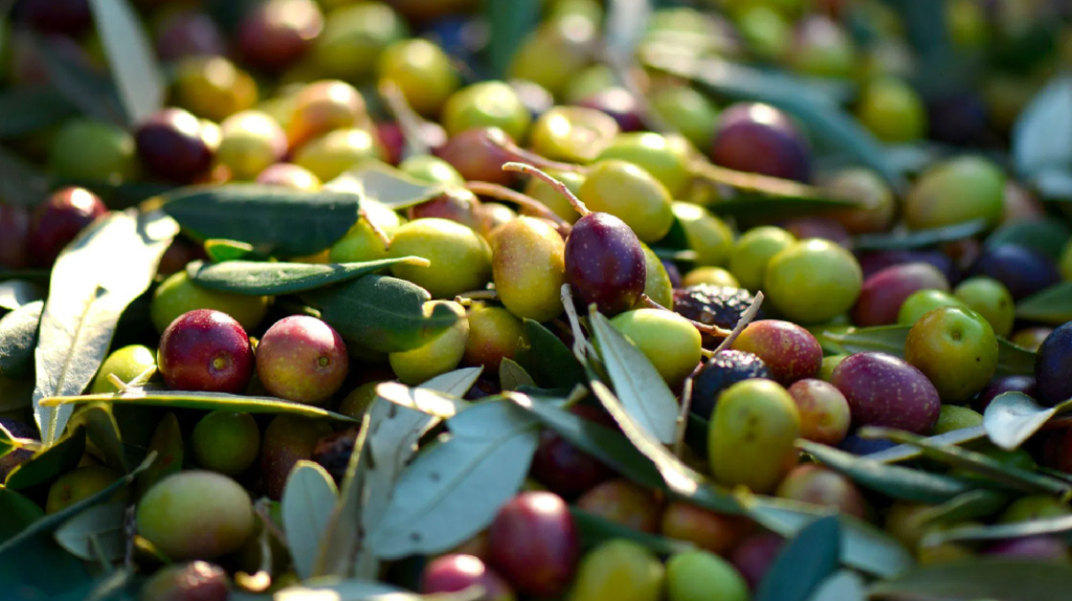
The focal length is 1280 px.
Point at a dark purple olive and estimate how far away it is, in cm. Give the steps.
Location: (605, 263)
Edges: (589, 214), (620, 312)
Apparent size = √((620 − 589)² + (312 − 214)²) = 103 px
True size ≈ 1.9 cm
Depth = focal length × true size ÷ apparent size = 1280 × 1.9 ÷ 103 = 23.6 cm
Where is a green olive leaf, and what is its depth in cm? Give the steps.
Location: (197, 403)
Edges: (43, 399), (354, 420)
Apparent size = √((354 − 43)² + (420 − 399)²) = 312 px
True size ≈ 5.5 cm
Depth = focal length × true size ÷ apparent size = 1280 × 5.5 ÷ 312 = 22.6 cm
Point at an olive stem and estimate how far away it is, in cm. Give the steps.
Location: (516, 199)
Edges: (466, 182), (571, 226)
Apparent size = √((571 − 466)² + (226 − 182)²) = 114 px
True size ≈ 2.4 cm
Depth = focal length × true size ÷ apparent size = 1280 × 2.4 ÷ 114 = 26.9 cm
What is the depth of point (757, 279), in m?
0.28
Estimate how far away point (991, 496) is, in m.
0.22
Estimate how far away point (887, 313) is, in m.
0.28
